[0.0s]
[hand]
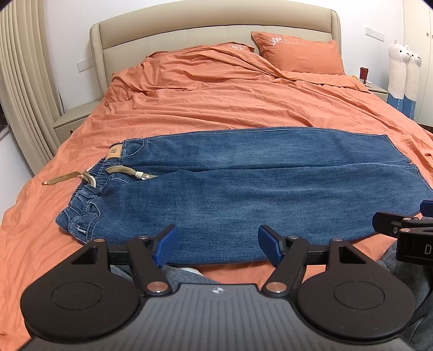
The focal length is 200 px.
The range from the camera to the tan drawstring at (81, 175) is 0.467m.
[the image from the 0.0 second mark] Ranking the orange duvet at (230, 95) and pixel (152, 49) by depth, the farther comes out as pixel (152, 49).
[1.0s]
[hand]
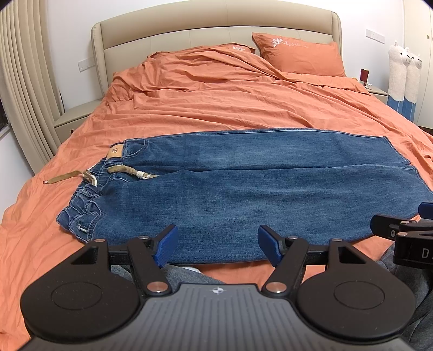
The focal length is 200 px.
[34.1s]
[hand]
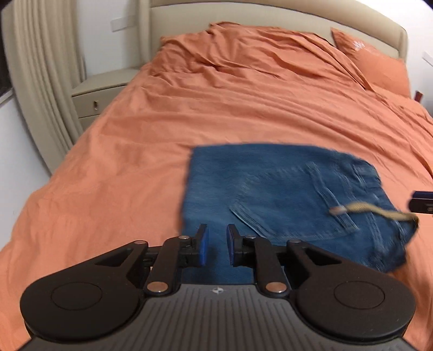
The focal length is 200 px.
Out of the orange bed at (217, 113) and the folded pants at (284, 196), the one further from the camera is the orange bed.
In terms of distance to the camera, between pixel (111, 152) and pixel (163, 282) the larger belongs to pixel (111, 152).
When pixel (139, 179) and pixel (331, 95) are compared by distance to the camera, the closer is pixel (139, 179).
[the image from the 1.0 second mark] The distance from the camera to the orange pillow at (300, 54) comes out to 1.076m.
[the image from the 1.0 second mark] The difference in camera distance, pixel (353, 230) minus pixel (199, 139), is -0.253m.
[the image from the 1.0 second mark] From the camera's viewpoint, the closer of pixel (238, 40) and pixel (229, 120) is pixel (229, 120).
